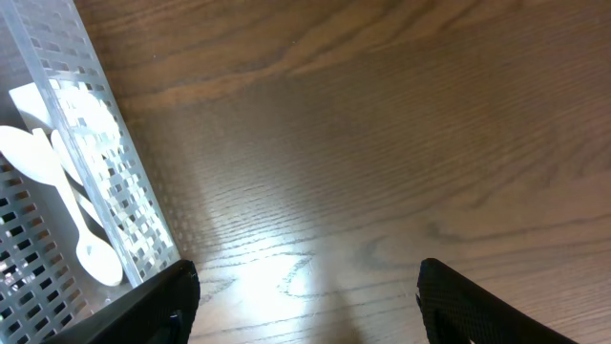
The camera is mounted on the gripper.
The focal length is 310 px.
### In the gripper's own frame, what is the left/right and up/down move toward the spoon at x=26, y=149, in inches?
left: 9.6 inches, then down: 0.9 inches

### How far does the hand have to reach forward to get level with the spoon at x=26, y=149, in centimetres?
17.9 centimetres

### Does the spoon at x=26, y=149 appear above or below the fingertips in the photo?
above

